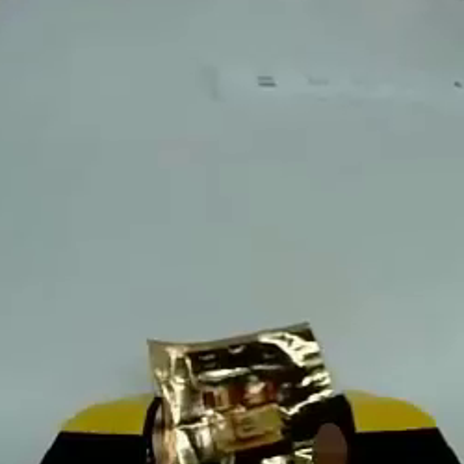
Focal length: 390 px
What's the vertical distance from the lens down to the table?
Around 140 mm
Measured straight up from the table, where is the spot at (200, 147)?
Around 0 mm
